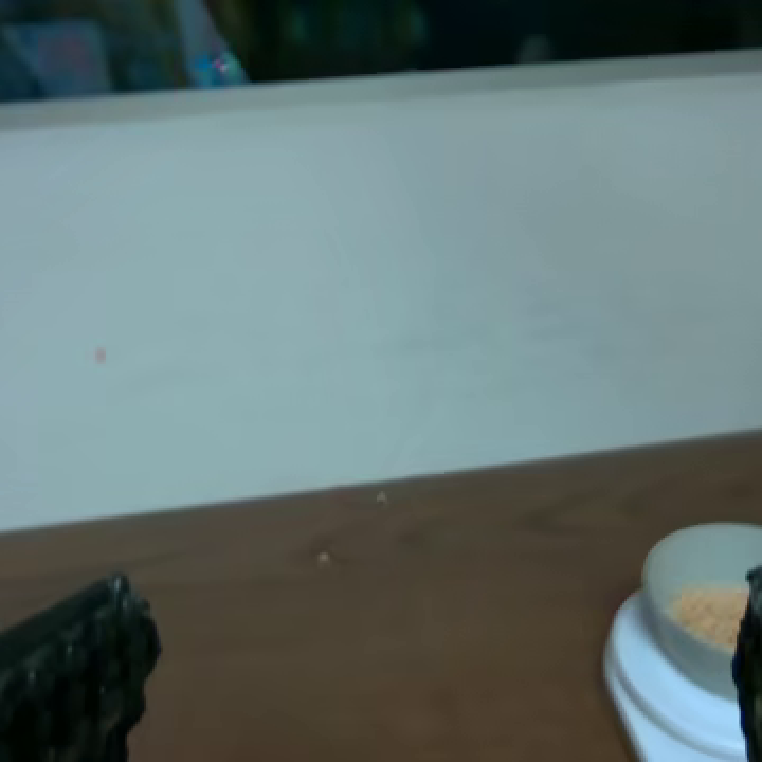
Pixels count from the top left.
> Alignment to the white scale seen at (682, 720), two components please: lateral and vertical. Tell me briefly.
About 0.128 m right and 0.259 m down.
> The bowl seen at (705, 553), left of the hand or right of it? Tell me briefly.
It's right for the bowl seen at (705, 553).
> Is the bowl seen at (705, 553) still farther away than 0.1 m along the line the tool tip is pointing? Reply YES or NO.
YES
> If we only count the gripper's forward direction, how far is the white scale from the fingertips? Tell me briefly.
That'd be 0.184 m.
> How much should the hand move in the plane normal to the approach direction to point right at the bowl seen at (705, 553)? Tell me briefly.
Shift 0.170 m right and 0.230 m down.
